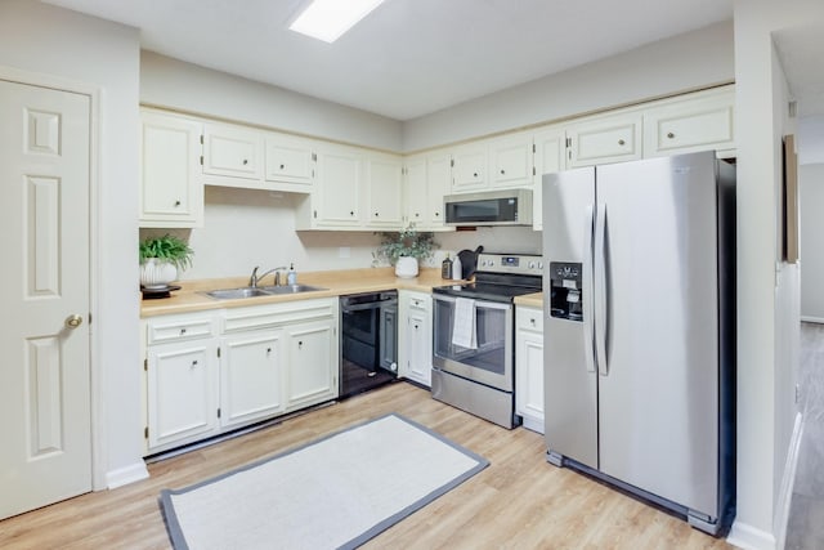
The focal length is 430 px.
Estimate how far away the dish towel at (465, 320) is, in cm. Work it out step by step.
Edge pixels: (465, 298), (464, 348)
Physical size: about 37.8 cm
Size in the image = sqrt((465 - 464)^2 + (348 - 298)^2) = 50 px
Distance = focal length * physical size / size in the image = 430 * 37.8 / 50 = 325.1 cm
